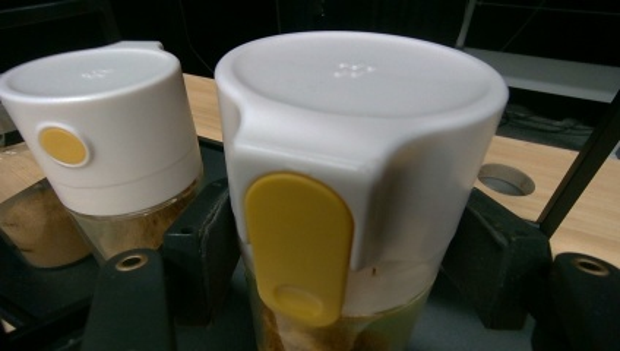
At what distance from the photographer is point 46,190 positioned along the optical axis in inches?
6.07

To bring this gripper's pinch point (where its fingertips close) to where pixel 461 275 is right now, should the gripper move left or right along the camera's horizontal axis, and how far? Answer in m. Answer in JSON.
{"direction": "right", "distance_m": 0.028}

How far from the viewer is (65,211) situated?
0.540ft

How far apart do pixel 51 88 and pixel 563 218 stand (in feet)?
0.94

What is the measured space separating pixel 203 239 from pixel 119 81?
0.07 metres

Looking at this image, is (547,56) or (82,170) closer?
(82,170)

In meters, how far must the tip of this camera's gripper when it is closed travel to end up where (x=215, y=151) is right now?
0.22

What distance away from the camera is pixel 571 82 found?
4.411 ft

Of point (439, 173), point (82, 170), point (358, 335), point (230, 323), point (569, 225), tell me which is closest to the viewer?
point (439, 173)

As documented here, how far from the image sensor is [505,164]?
297mm

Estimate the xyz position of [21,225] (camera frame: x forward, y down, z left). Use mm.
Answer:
(155, 25, 142)

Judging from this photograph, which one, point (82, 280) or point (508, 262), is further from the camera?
point (82, 280)

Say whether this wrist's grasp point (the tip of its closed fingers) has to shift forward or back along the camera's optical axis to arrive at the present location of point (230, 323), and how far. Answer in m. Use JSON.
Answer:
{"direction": "forward", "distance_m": 0.050}

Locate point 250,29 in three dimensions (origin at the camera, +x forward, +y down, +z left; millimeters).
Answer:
(1268, -583, 235)

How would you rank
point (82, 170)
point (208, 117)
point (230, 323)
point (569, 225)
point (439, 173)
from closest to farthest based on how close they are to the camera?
1. point (439, 173)
2. point (82, 170)
3. point (230, 323)
4. point (569, 225)
5. point (208, 117)

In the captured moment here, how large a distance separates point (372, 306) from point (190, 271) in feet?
0.13

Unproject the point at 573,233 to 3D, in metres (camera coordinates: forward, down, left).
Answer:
(0.228, 0.042, -0.191)

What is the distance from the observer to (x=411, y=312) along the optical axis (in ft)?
0.25

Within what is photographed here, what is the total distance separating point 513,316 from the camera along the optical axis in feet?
0.22

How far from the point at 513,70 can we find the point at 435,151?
5.564 ft

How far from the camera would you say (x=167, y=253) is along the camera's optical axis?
6.6cm

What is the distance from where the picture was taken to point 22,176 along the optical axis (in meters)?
0.14

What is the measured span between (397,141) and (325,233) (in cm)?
1.9

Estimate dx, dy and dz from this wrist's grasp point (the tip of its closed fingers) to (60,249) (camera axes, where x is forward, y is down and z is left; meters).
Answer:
(0.063, 0.034, 0.147)

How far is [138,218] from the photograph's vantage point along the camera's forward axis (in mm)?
121

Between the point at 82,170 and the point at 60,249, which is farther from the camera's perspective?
the point at 60,249
